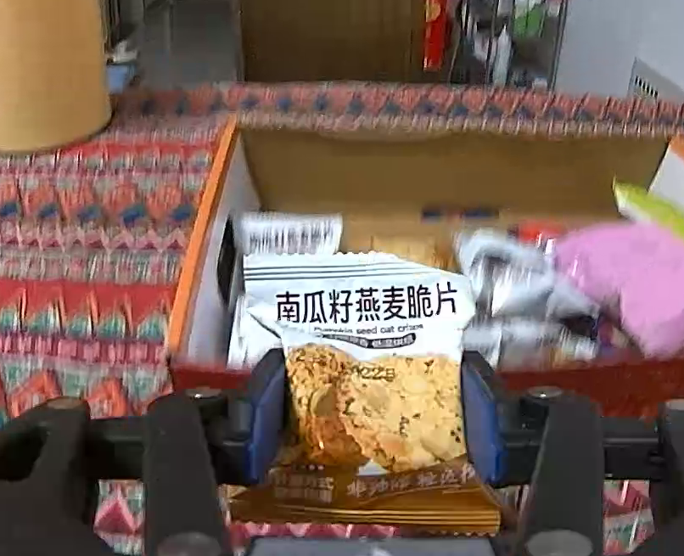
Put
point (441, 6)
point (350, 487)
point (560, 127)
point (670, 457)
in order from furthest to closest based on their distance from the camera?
1. point (441, 6)
2. point (560, 127)
3. point (350, 487)
4. point (670, 457)

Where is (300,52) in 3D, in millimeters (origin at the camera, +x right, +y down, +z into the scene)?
(-79, -414, 1119)

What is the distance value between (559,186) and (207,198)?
26.2cm

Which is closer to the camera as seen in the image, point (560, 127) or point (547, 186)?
point (547, 186)

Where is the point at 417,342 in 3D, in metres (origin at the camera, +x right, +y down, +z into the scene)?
(0.019, 0.016, 0.158)

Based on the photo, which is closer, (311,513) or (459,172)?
(311,513)

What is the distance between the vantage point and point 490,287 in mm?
287

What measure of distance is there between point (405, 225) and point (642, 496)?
0.25m

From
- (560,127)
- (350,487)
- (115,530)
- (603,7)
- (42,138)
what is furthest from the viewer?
(603,7)

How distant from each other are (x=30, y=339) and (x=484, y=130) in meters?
0.32

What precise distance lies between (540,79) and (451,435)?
2.19 metres

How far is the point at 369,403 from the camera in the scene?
0.467 feet

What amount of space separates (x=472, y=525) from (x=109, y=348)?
0.820ft

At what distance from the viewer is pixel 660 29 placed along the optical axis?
1348 mm

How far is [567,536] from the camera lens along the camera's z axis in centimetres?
6.4

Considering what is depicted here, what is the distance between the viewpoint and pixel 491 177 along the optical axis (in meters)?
0.44

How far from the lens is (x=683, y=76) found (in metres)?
1.28

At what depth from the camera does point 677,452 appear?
8.1cm

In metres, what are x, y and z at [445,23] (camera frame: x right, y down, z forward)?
(0.321, -0.796, 1.860)

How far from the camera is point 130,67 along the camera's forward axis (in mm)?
2715

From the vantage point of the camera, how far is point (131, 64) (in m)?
2.75

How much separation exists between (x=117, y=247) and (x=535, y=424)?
35.7 cm

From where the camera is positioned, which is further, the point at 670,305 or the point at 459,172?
the point at 459,172
